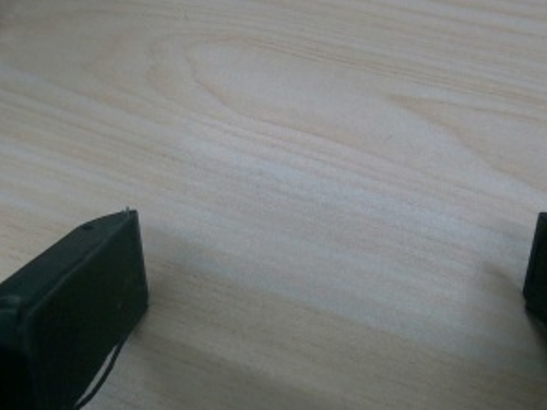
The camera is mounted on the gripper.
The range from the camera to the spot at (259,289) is 10.0 centimetres.
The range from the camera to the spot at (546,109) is 11.9 centimetres.
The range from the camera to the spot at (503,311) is 9.4 centimetres.
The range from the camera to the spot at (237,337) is 9.5 centimetres.
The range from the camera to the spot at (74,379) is 6.4 centimetres.
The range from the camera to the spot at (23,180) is 11.8 centimetres.
